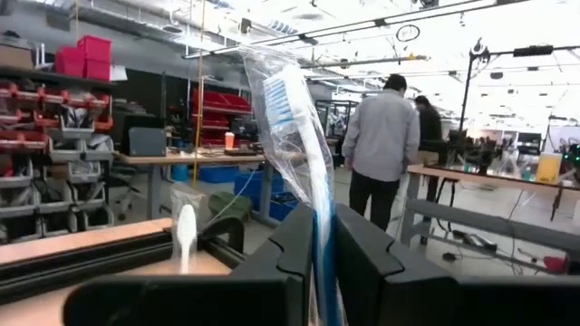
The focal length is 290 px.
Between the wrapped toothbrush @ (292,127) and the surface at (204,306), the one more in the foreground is the surface at (204,306).
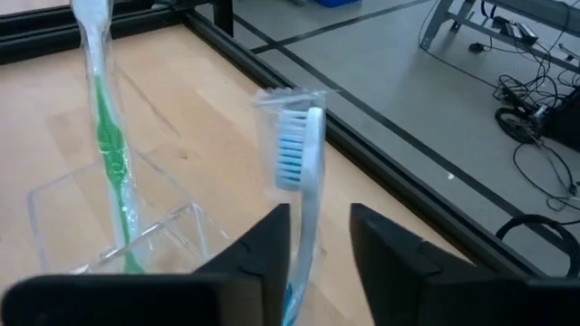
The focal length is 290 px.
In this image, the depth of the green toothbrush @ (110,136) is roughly fifteen centimetres.
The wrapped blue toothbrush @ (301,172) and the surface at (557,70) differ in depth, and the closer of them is the wrapped blue toothbrush @ (301,172).
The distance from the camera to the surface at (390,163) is twenty-six centimetres.
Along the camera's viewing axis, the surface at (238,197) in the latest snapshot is twenty-four centimetres out.
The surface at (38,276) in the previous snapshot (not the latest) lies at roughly thirty-five centimetres from the camera.
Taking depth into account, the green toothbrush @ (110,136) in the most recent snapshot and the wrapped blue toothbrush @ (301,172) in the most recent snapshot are eleven centimetres apart.
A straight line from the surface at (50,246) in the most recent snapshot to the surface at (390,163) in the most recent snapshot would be twenty-seven centimetres long.
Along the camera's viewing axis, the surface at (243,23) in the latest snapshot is two hundred twenty-five centimetres out.
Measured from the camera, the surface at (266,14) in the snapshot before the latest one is four hundred fifty-three centimetres away.
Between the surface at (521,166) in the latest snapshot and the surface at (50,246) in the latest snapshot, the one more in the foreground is the surface at (50,246) in the latest snapshot.
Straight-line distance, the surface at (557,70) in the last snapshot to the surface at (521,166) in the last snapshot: ninety-eight centimetres.
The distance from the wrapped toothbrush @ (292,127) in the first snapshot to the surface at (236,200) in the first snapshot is two hundred ninety-seven centimetres.
